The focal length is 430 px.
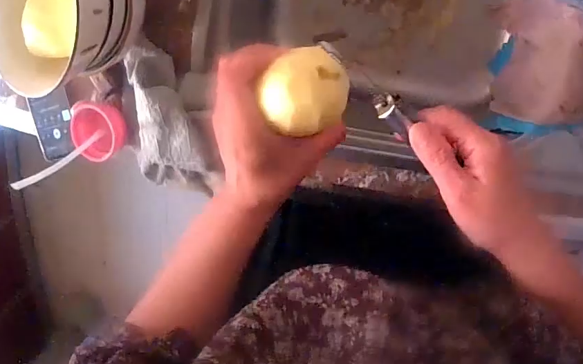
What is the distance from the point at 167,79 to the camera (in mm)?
411

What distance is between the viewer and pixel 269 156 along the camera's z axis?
30.2cm

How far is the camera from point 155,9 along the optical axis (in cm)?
41.7

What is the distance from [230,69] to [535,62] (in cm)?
34.7

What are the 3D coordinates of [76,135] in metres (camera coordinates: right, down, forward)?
(-0.258, -0.045, 0.464)

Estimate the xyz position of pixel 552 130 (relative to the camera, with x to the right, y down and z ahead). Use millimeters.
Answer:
(280, -45, 395)

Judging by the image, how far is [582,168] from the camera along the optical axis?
16.11 inches

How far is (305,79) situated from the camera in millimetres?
265

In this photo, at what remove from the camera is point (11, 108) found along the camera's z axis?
1.694 feet

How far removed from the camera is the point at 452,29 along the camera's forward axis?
53.4cm

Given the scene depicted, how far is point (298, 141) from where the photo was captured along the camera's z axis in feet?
0.986

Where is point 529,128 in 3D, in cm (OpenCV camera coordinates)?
(25.8, -5.0, 41.0)

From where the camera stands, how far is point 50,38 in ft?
1.069
